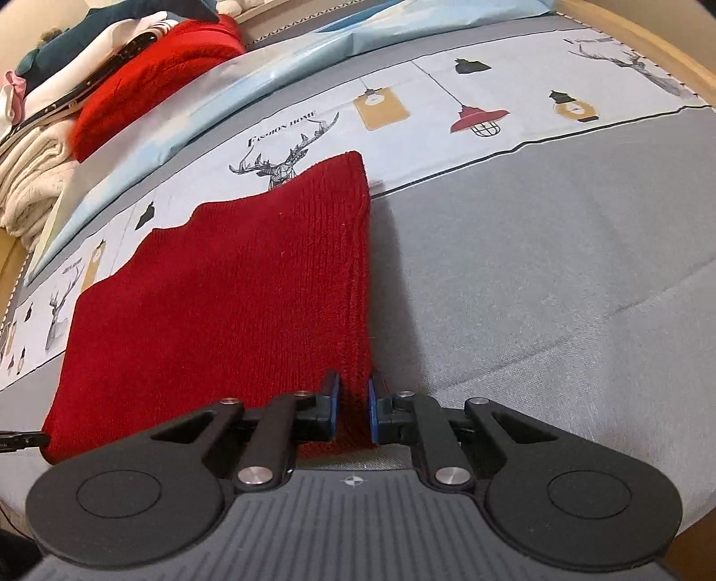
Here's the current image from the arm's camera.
From where this photo was taken, how far away is the deer drawing located at (x=287, y=166)? Measure in cm. Roughly is fine. Say it as you would aloud. -> Forty-two centimetres
Measured from the camera, is the spot at (x=155, y=291) farther than the light blue sheet located at (x=278, y=76)? (yes/no) -> No
distance from camera to the spot at (x=235, y=266)? Measure in cm. Roughly is fine. Say it as you would aloud. -> Twenty-six centimetres
